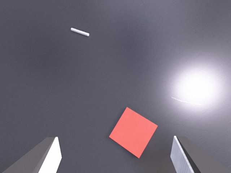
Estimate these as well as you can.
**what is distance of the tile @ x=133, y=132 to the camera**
Depth: 20.3 cm.

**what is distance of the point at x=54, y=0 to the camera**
Depth: 31.0 cm.

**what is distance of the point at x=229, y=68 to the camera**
Depth: 19.9 cm.

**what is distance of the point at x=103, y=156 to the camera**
Depth: 21.0 cm.

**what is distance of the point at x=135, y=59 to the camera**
Depth: 23.4 cm.

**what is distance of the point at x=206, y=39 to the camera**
Depth: 21.6 cm.

